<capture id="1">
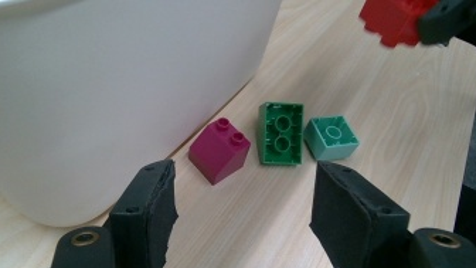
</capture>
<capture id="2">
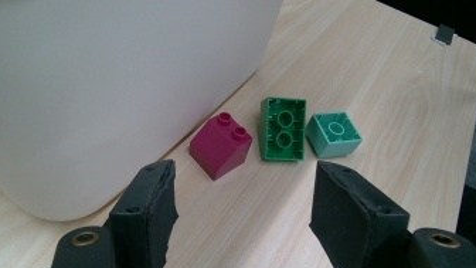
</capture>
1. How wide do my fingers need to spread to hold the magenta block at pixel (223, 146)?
42 mm
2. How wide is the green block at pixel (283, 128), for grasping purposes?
35 mm
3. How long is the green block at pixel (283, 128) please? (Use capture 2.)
49 mm
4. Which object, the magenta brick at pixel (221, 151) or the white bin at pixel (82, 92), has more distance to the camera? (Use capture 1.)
The magenta brick
